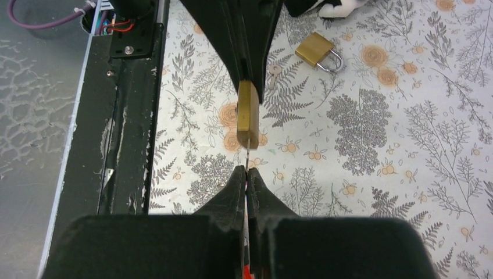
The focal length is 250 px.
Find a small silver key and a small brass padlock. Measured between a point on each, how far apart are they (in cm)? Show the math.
Small silver key: at (274, 69), depth ~ 39.1 cm
Small brass padlock: at (315, 47), depth ~ 38.0 cm
Offset in the image plane ~ 6.8 cm
Depth offset = 39.1 - 38.0 = 1.1 cm
Distance = sqrt(offset in the image plane**2 + depth offset**2) = sqrt(6.8**2 + 1.1**2) = 6.9 cm
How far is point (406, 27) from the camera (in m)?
0.40
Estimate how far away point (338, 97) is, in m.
0.37
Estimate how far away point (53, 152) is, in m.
0.37
